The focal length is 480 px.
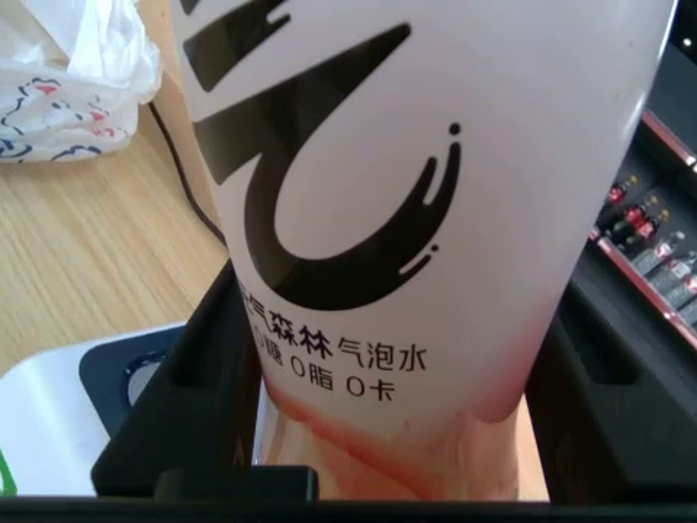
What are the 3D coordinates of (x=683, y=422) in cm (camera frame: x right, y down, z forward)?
(5.1, 2.5, 7.2)

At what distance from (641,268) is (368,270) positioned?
190.8 cm

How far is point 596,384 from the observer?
79 mm

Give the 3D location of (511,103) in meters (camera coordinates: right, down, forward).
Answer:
(0.018, -0.017, 0.051)

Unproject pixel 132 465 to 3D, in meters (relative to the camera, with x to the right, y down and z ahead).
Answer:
(-0.030, 0.028, 0.066)

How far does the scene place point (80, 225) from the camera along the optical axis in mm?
247

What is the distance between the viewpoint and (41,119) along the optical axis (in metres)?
0.231

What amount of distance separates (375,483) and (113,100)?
0.280 meters

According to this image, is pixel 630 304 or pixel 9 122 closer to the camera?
pixel 9 122

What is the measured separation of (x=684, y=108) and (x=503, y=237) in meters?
1.951

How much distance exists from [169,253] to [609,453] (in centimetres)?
26.7

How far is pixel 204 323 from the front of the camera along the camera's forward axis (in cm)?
9.3

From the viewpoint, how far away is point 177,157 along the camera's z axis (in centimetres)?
38.9

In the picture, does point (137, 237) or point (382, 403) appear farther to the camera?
point (137, 237)

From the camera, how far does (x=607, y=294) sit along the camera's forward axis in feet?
5.989

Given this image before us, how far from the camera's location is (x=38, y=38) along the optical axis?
1.023 ft

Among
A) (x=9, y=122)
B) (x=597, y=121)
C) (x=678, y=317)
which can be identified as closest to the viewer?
(x=597, y=121)

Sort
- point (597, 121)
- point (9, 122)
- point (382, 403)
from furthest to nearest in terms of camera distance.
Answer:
1. point (9, 122)
2. point (382, 403)
3. point (597, 121)

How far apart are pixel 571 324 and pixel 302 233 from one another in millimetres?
60

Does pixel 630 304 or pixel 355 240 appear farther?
pixel 630 304

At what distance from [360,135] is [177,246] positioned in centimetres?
27.2

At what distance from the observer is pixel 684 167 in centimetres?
152.3

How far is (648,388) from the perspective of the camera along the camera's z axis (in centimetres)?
7.8
